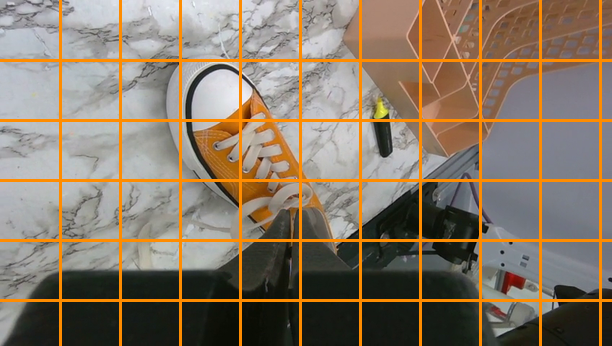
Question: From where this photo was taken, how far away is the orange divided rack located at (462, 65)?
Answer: 411 millimetres

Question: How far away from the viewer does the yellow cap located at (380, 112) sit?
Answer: 446 millimetres

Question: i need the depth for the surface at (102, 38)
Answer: 222 millimetres

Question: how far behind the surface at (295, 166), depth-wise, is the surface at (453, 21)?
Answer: 81 millimetres

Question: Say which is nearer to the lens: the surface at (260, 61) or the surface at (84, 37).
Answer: The surface at (84, 37)

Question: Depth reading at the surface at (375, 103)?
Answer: 454 millimetres

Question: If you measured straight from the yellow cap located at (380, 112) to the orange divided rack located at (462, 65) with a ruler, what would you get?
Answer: 120 millimetres

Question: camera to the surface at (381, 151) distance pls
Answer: 488 millimetres

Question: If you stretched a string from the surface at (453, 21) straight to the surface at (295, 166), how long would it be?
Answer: 280 millimetres

